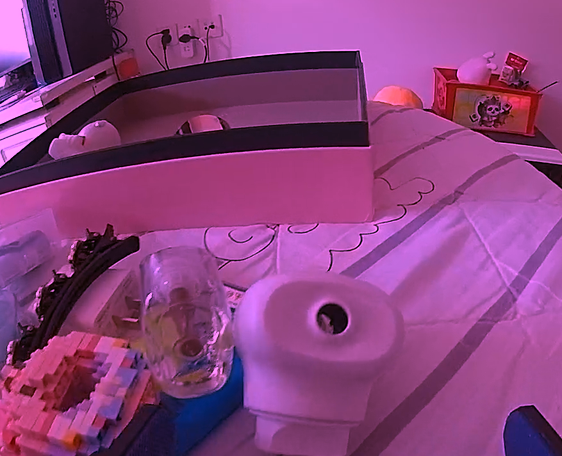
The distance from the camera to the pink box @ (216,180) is 22 cm.
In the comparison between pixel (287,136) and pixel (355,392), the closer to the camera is pixel (355,392).
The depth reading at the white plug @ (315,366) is 9 cm.
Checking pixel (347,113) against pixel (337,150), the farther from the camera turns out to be pixel (347,113).
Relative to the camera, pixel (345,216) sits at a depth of 22 cm.
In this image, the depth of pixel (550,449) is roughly 6 cm.
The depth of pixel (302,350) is 9 cm.
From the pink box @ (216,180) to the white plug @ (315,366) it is 15 cm.
